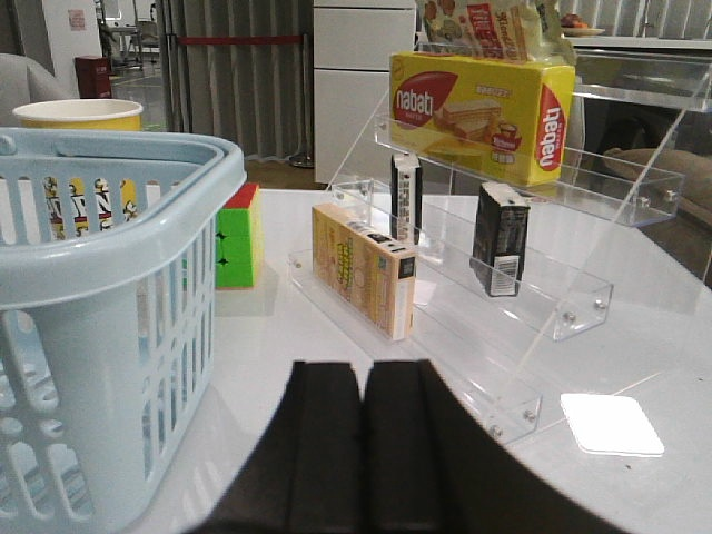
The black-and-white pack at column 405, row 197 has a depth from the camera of 0.49m.
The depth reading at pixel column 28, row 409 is 0.25m.
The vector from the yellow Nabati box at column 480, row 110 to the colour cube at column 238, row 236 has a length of 0.26m.
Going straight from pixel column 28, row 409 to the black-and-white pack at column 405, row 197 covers 0.33m.
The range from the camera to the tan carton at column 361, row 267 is 0.50m.
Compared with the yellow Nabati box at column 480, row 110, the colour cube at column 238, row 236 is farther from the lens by 0.10m.
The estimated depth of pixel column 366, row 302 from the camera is 0.51m.
